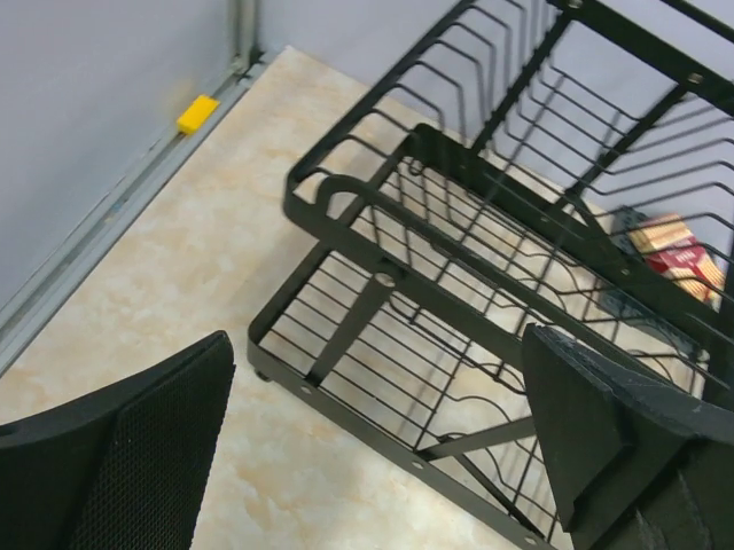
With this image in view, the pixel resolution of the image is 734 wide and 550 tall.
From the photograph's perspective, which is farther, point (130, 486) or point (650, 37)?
point (650, 37)

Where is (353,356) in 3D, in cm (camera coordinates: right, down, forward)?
(-1.1, 7.2, 43.5)

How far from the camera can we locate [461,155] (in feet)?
1.59

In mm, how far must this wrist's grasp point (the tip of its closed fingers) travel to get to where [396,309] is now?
312

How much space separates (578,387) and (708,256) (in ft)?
1.77

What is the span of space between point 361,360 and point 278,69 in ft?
1.15

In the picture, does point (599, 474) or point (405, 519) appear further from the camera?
point (405, 519)

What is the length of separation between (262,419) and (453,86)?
1.309ft

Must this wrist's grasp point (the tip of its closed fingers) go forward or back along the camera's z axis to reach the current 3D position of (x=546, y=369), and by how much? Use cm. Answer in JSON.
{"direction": "back", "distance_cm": 2.2}

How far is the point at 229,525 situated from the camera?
35.7 centimetres

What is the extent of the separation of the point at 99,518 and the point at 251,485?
1.051ft

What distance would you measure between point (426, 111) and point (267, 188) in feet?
0.72

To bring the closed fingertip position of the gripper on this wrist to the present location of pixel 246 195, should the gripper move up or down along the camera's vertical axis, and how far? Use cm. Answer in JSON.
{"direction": "up", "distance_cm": 9.6}

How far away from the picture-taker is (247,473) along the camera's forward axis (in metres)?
0.37

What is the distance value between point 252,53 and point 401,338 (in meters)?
0.39

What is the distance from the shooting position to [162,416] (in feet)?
0.33

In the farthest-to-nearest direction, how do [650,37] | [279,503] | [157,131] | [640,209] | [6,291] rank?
[640,209] > [157,131] > [6,291] > [279,503] > [650,37]

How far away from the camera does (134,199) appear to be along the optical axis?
0.46 metres

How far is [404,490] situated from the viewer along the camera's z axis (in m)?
0.39

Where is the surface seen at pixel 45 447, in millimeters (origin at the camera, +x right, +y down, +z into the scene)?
(-42, 23, 66)

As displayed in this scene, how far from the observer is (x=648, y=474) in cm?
7.9

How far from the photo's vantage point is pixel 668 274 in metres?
0.52

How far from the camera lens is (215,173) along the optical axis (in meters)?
0.48

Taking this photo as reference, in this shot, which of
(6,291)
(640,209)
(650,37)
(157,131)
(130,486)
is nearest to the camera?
(130,486)

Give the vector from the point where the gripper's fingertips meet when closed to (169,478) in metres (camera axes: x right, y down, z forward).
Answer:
(-0.046, 0.023, -0.047)

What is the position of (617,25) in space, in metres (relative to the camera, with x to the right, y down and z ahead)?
(0.169, -0.169, 0.326)

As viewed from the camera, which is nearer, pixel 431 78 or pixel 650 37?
pixel 650 37
